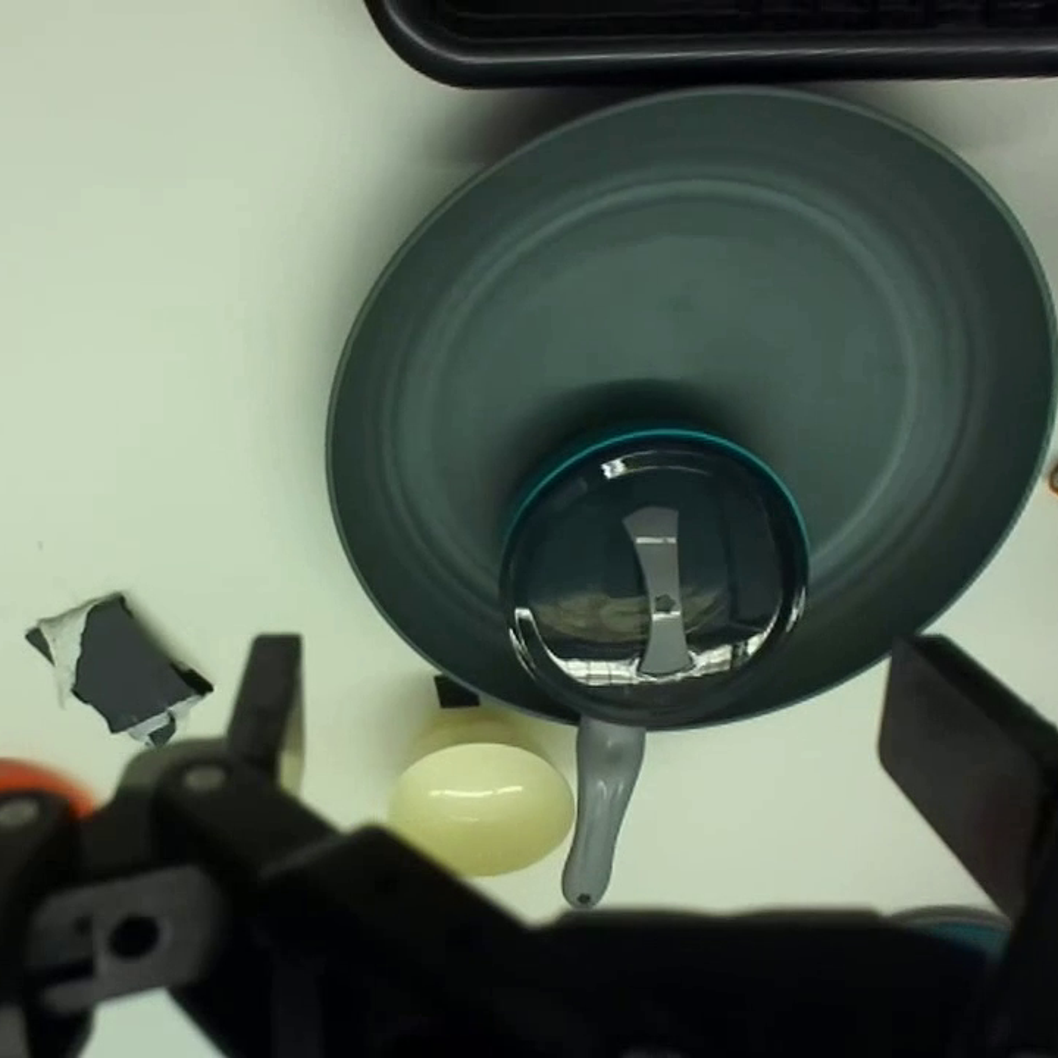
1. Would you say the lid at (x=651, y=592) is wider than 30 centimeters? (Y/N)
N
